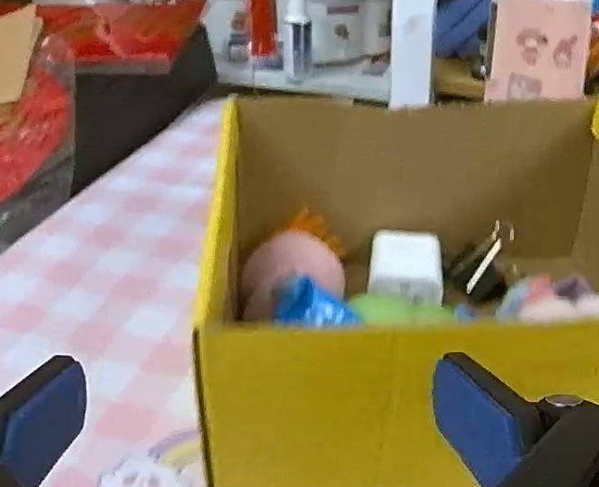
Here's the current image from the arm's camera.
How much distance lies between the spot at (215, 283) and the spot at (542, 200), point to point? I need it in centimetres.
25 cm.
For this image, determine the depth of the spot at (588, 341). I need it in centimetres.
22 cm.
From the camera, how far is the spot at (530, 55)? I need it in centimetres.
50 cm.
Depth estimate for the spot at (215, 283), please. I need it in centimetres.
26 cm.
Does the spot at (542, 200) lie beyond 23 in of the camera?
No.
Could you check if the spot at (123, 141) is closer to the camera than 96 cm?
Yes.
